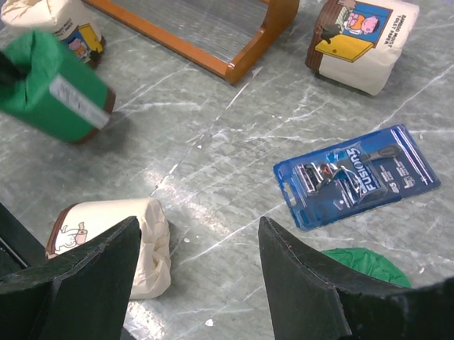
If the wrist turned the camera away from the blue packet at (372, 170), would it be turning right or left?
Left
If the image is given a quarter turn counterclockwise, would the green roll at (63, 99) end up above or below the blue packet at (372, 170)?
Below
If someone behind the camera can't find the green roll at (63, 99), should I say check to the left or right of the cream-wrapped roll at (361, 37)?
Left
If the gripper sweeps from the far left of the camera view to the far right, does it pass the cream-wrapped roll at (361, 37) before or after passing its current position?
After
